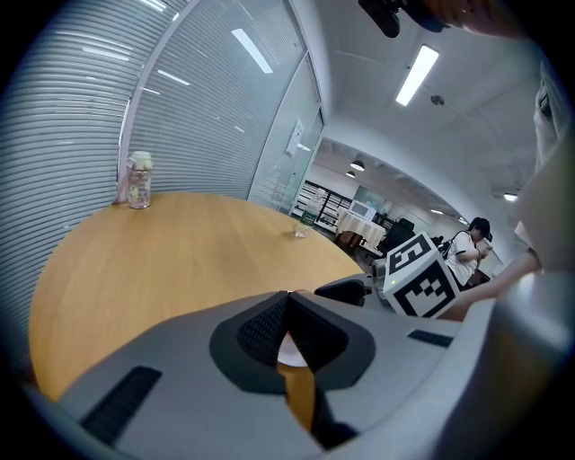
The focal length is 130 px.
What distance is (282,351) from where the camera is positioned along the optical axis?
166 mm

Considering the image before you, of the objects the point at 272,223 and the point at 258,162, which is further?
the point at 258,162

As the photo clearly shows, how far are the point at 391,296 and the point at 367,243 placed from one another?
243.0 centimetres

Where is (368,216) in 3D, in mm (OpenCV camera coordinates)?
(1458, -232, 2222)

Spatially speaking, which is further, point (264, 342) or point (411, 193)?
point (411, 193)

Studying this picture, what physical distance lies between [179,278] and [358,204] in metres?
2.573

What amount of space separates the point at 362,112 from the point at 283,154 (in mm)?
2517

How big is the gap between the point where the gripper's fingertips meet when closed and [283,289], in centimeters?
20.2

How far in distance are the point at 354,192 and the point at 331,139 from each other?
1871 mm

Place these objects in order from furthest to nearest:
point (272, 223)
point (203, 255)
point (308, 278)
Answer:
point (272, 223)
point (308, 278)
point (203, 255)

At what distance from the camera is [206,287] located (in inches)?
8.82

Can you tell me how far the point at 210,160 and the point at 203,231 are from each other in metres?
0.635

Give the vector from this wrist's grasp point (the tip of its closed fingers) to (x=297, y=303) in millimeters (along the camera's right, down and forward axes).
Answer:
(-1, 0, -20)

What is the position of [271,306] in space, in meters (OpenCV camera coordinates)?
(-0.011, 0.054, 0.086)

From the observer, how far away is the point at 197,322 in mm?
62

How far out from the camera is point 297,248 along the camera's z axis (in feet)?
1.606

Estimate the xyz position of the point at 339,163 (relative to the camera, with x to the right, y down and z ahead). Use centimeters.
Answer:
(160.5, -205.9, 384.0)

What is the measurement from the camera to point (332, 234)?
133.48 inches

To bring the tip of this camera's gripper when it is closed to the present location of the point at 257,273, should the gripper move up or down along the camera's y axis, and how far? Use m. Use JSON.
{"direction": "down", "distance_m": 0.053}

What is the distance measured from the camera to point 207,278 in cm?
24.3

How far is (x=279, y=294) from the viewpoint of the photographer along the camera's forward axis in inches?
3.92

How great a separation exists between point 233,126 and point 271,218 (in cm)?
71.4

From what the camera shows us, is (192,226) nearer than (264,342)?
No

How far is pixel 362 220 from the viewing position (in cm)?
209.3

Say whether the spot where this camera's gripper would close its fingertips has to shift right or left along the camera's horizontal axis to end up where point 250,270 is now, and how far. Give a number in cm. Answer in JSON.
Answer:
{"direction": "left", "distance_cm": 9.7}

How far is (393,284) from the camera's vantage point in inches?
3.86

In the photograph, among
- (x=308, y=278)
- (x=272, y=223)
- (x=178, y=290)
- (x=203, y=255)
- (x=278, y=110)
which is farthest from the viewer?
(x=278, y=110)
